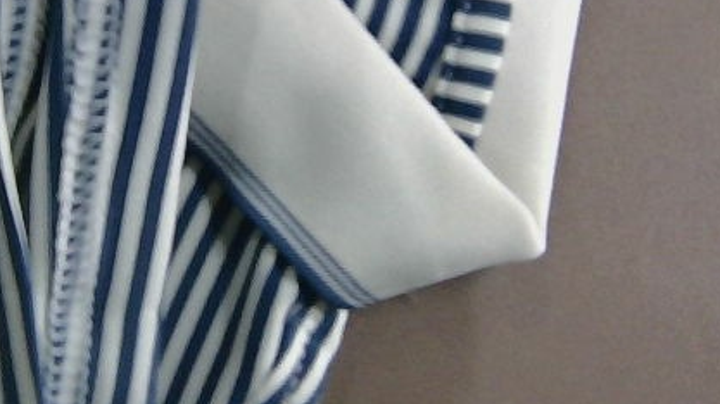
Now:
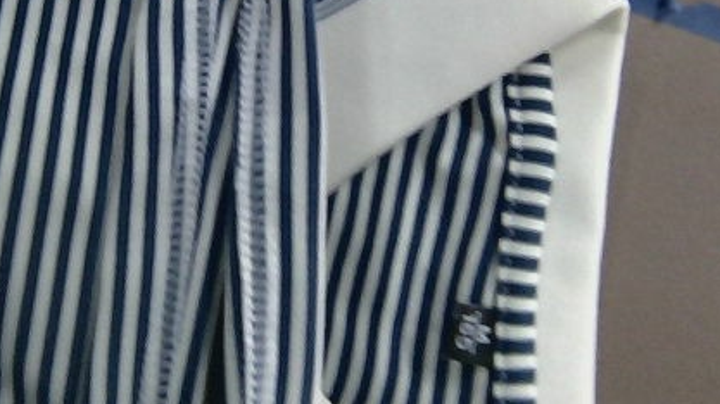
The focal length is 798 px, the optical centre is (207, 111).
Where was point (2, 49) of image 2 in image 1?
out of view
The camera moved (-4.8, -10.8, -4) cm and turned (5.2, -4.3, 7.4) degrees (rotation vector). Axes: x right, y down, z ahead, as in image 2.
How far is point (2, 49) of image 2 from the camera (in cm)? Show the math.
Same point in image 1: out of view, so can't triangulate
Estimated depth ~ 19.9 cm
